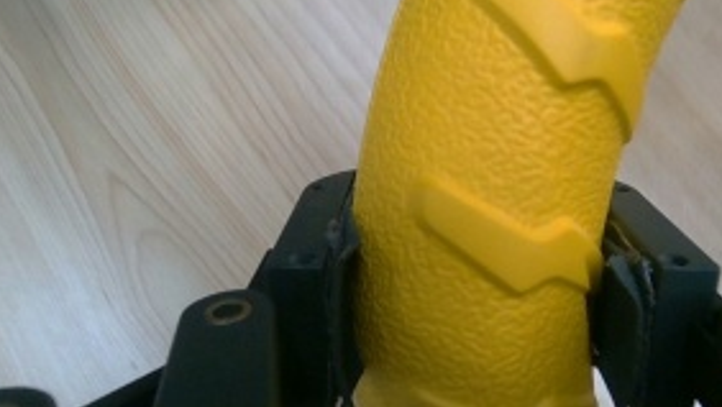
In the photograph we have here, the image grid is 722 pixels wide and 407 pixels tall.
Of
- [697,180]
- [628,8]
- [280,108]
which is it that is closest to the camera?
[628,8]

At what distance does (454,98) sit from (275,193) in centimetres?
16.9

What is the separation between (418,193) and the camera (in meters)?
0.072

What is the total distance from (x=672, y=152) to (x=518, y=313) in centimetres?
17.4

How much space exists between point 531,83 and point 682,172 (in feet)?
0.572

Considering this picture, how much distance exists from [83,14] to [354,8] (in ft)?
0.417

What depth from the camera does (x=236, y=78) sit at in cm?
24.7

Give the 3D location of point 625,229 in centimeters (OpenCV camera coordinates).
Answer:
(3.9, 0.4, 7.9)

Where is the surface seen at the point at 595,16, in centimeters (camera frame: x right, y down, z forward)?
(2.8, -2.3, 6.4)

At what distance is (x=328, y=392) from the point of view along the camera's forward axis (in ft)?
0.252

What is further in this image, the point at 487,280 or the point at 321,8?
the point at 321,8

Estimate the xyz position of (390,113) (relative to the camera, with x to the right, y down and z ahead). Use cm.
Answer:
(0.4, -1.2, 7.5)

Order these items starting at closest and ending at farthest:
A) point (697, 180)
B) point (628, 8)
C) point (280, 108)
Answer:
point (628, 8), point (697, 180), point (280, 108)

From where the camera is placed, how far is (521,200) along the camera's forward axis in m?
0.069

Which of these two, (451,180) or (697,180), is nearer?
(451,180)

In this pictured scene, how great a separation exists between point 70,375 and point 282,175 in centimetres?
11.1

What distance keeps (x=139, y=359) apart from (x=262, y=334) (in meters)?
0.180

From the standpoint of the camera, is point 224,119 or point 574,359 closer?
point 574,359

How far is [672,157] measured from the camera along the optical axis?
0.681ft

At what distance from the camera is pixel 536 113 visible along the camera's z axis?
0.067 m

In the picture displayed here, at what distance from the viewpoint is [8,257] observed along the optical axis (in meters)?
0.245

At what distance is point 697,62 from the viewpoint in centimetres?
21.4

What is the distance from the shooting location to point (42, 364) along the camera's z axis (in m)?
0.232
